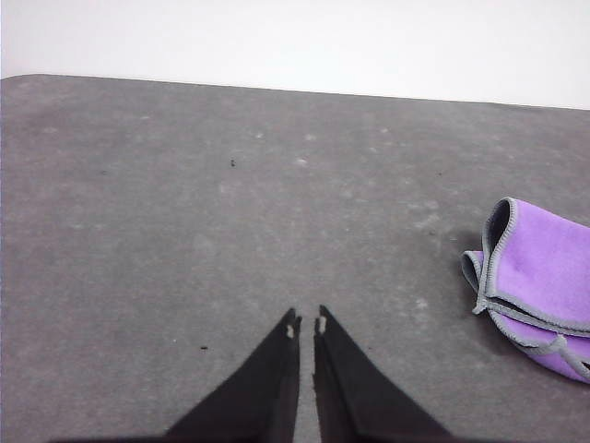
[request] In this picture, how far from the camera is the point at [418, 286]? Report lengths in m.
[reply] 0.318 metres
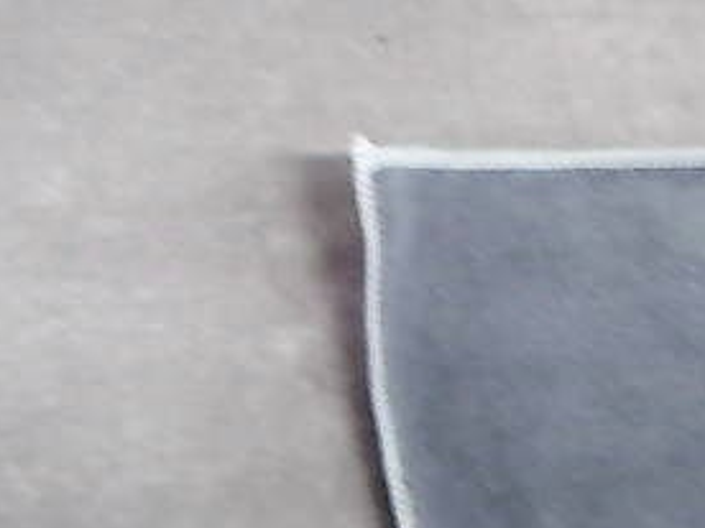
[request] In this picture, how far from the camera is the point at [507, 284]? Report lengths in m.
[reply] 0.372 metres
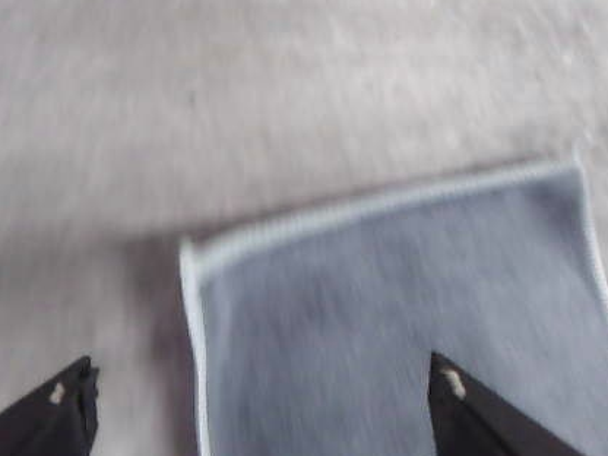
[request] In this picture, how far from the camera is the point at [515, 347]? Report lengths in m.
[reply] 0.315 metres
